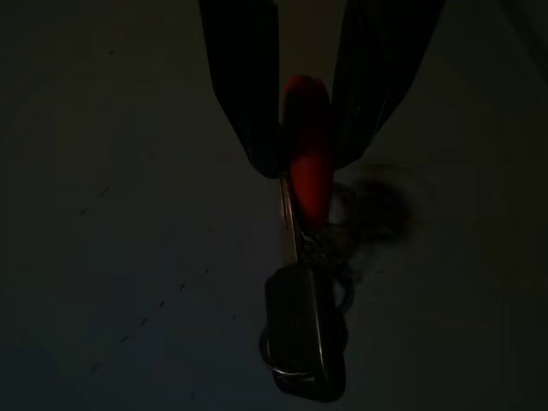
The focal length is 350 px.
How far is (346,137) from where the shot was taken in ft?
0.28

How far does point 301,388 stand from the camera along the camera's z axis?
0.287 feet

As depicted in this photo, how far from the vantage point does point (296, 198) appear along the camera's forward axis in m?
0.09

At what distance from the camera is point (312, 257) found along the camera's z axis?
9.4 cm

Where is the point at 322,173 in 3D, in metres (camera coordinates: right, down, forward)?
(0.012, -0.007, 0.089)

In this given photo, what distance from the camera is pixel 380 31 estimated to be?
0.06 m

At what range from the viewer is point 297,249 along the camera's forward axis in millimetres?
90

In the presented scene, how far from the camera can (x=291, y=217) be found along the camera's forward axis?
9.0 centimetres

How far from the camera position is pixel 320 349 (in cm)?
8.3

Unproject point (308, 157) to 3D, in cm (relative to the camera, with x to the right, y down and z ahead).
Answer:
(0.9, -1.1, 8.7)

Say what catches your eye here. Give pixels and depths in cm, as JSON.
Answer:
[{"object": "dark keys", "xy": [300, 342], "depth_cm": 8.7}]
